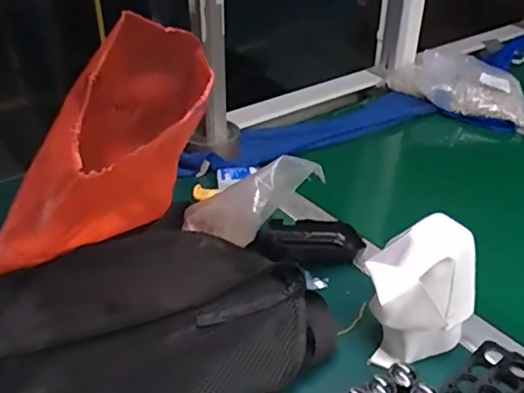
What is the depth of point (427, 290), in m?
0.445
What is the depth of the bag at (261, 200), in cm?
57.7
